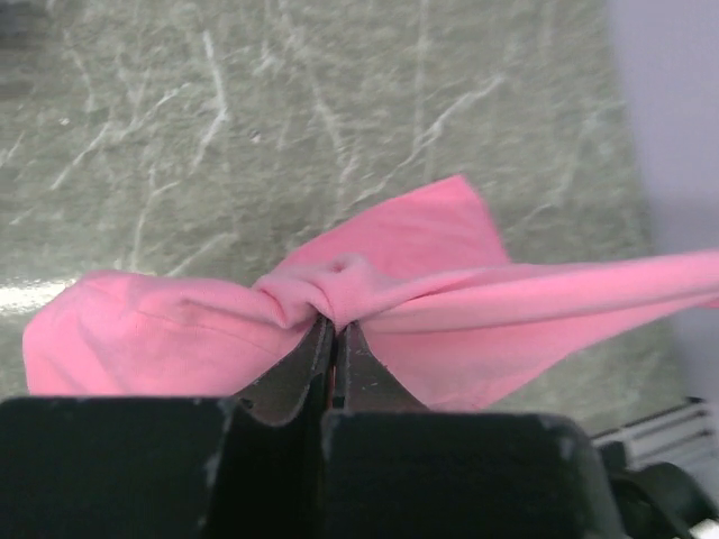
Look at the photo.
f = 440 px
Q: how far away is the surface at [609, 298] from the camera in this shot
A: Approximately 18.8 centimeters.
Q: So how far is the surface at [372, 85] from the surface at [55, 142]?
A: ~34.4 centimeters
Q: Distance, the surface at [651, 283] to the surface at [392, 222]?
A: That's roughly 33.0 centimeters.
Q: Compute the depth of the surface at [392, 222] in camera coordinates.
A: Estimated at 50.5 centimeters.
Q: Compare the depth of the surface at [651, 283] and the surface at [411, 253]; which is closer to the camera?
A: It looks like the surface at [651, 283] is nearer.
